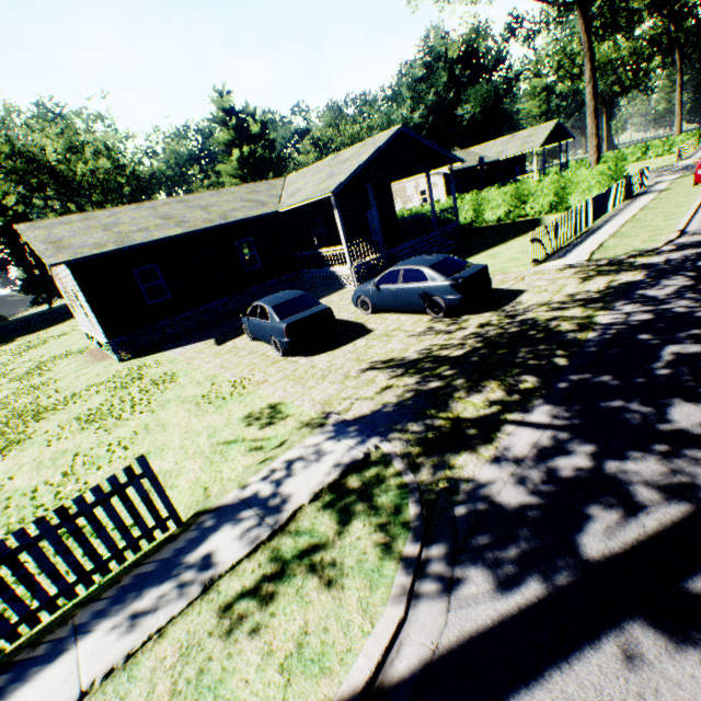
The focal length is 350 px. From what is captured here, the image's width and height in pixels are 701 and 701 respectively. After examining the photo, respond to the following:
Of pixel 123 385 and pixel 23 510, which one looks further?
pixel 123 385

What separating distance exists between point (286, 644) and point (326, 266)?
1815 cm

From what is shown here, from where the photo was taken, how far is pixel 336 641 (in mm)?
3232

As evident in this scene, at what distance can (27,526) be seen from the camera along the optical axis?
6.21m

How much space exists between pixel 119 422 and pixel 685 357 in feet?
40.9

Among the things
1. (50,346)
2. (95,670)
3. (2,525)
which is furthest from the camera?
(50,346)

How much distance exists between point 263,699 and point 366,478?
255 cm

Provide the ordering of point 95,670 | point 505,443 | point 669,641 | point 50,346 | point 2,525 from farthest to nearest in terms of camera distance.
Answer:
point 50,346, point 2,525, point 505,443, point 95,670, point 669,641

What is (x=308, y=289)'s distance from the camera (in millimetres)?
20250

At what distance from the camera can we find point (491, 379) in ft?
21.9

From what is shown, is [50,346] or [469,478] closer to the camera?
[469,478]

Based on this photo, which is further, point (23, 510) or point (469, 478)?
point (23, 510)

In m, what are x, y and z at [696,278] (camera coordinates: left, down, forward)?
(-8.42, -1.75, 8.54)

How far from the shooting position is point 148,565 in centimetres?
460

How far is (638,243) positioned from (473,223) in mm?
15883

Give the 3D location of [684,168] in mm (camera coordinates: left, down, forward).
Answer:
(-25856, -14138, 27172)

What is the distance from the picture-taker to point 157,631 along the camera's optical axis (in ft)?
12.3

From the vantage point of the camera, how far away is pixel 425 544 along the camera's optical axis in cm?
397

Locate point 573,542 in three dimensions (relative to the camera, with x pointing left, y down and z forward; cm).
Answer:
(-228, 197, 359)

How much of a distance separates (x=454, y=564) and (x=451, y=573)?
10 cm

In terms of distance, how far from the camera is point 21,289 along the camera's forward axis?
6544 centimetres

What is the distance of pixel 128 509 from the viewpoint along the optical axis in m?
4.73

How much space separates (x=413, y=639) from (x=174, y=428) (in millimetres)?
6975
